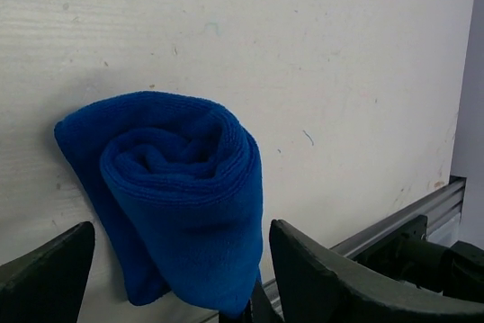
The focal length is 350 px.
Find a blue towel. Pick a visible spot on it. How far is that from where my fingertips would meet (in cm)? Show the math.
Where the fingertips would meet: pixel (182, 223), depth: about 14.8 cm
Blue towel: pixel (165, 163), depth: about 16.4 cm
Ahead = object depth - fingertip depth = 16.4 - 14.8 = 1.6 cm
Right of the fingertips: about -0.9 cm
Down from the fingertips: about -2.6 cm
Distance = sqrt(ahead^2 + right^2 + down^2) = sqrt(1.6^2 + (-0.9)^2 + (-2.6)^2) = 3.2 cm
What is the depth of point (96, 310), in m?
0.226
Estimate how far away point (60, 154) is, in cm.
19.6
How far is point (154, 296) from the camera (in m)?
0.230
